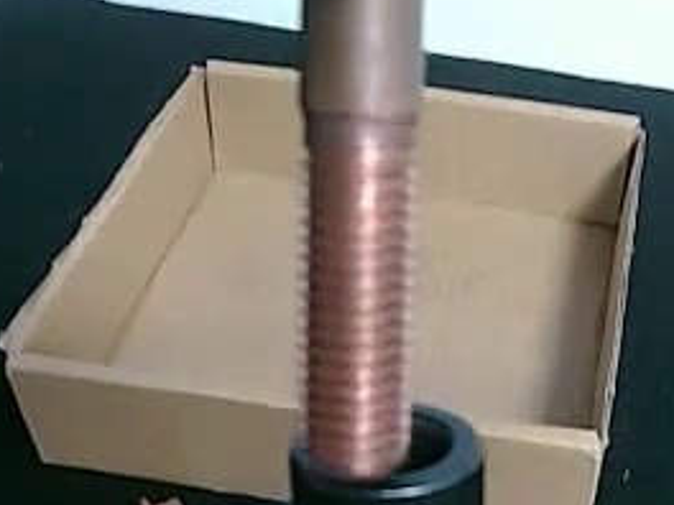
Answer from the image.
**Question:** depth from camera for pixel (49, 1)
**Answer:** about 55.2 cm

**Question:** Quick one: depth of pixel (208, 337)?
**Answer:** about 36.6 cm

**Question:** Which is closer to the camera if you compare pixel (363, 52) and pixel (667, 144)?
**Answer:** pixel (363, 52)

**Question:** depth of pixel (588, 276)
**Answer:** about 38.4 cm

**Question:** From this vantage point, how far off is pixel (340, 314)?
**Answer:** about 11.2 cm

**Question:** Quick one: depth of pixel (205, 24)?
**Answer:** about 53.5 cm

